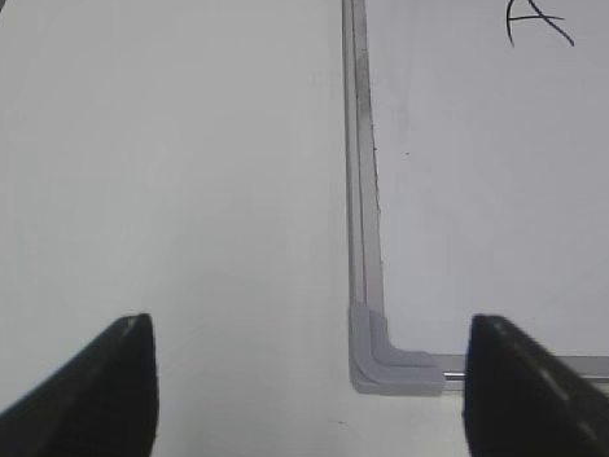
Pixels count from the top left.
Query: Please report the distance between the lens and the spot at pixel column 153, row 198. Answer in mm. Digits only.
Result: 439
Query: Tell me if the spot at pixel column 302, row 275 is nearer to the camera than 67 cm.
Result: yes
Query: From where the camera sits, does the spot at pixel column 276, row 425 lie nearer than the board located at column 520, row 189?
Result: yes
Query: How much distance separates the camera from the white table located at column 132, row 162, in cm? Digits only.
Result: 45.9
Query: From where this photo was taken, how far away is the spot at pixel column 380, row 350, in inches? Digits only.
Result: 14.4
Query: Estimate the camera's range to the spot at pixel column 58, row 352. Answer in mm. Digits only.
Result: 376
